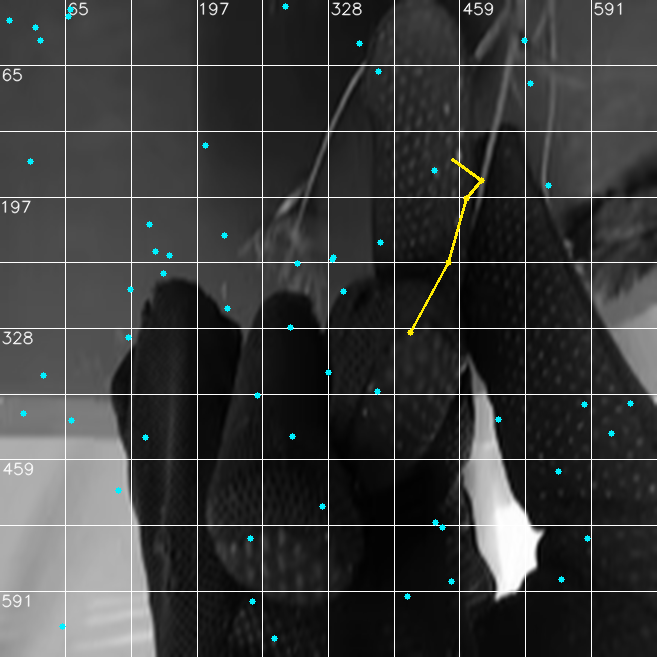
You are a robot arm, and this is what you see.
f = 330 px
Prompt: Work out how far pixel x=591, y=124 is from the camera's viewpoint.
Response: 11.2 cm

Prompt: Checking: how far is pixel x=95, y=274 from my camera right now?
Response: 16.0 cm

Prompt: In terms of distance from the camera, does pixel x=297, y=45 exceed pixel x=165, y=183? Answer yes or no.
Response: no

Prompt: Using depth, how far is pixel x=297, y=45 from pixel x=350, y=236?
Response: 5.8 cm

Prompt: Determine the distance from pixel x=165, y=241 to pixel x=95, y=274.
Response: 4.4 cm

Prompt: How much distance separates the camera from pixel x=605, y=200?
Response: 13.1 cm

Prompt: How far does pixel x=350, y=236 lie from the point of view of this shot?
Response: 14.4 cm

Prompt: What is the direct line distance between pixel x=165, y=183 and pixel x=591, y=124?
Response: 15.2 cm

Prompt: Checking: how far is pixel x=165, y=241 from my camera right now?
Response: 14.6 cm

